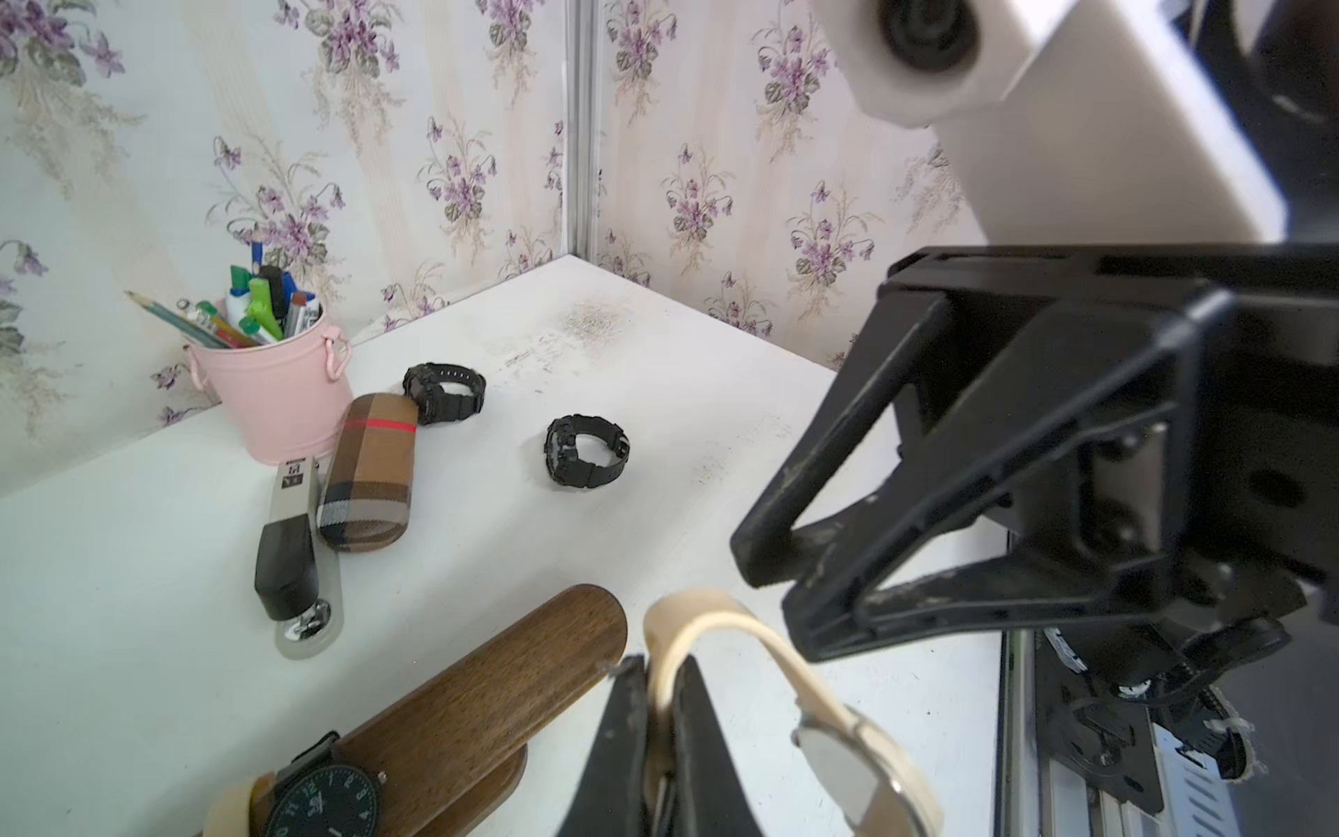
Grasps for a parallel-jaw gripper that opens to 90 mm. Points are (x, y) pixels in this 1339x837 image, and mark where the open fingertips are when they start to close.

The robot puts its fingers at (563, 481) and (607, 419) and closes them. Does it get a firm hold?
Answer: No

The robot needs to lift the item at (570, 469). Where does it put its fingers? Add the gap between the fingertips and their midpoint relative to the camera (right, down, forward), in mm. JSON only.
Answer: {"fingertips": [[570, 490], [581, 438]], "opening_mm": 64, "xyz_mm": [-79, 44, 436]}

